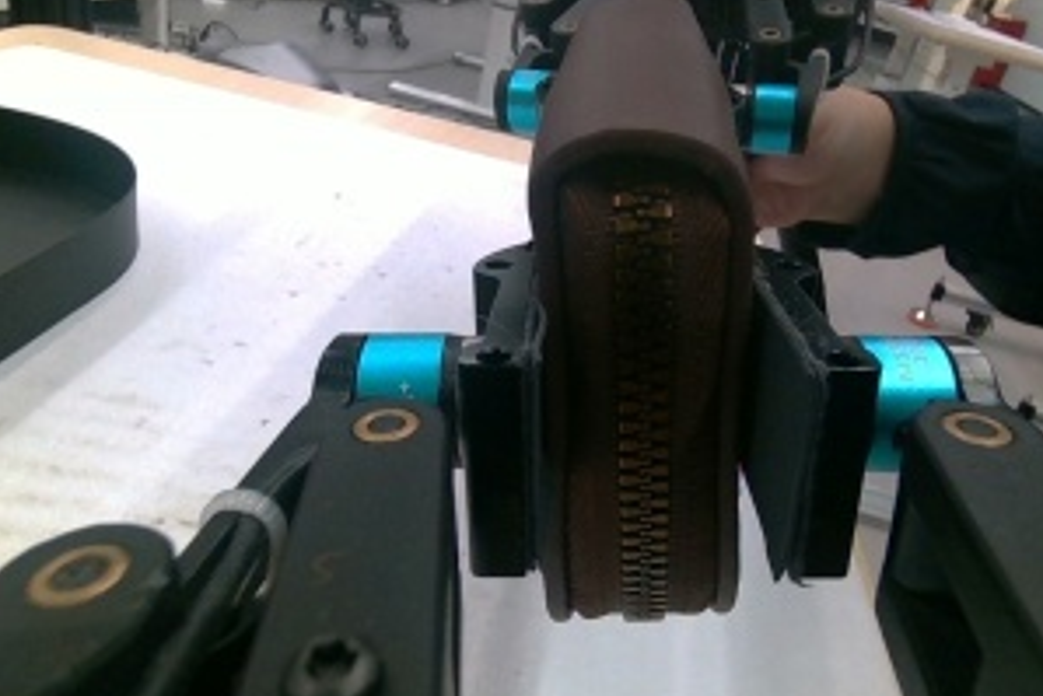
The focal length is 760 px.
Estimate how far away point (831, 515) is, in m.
0.081
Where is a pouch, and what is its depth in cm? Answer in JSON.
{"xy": [642, 316], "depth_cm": 8.8}
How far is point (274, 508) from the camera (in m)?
0.070
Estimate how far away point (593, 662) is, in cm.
19.5
